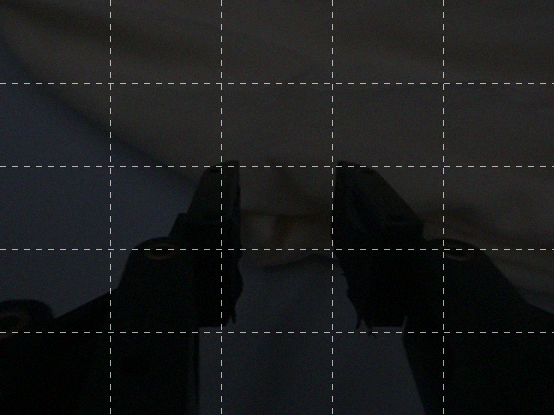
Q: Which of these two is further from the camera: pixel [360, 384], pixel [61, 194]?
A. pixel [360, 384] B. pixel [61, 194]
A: B. pixel [61, 194]
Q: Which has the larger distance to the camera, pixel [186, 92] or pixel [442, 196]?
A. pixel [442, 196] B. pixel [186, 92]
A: B. pixel [186, 92]
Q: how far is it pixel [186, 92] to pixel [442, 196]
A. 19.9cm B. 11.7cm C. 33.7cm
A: B. 11.7cm
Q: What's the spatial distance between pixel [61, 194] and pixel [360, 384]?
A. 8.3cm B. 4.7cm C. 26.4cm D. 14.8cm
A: D. 14.8cm
